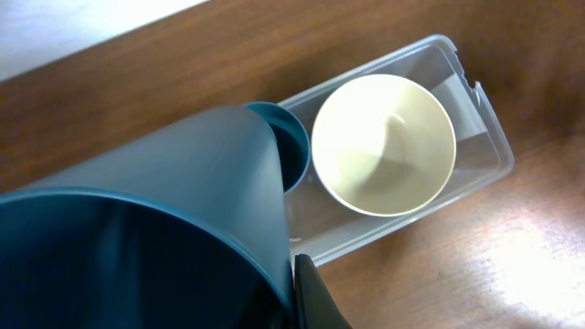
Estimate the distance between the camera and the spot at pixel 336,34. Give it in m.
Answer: 0.460
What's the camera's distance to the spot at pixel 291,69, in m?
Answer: 0.455
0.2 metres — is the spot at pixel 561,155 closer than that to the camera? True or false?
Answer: false
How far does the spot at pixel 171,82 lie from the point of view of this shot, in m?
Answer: 0.457
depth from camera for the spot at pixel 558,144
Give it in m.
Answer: 0.438
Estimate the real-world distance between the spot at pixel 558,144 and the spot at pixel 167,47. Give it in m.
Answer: 0.612
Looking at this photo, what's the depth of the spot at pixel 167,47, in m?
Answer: 0.463
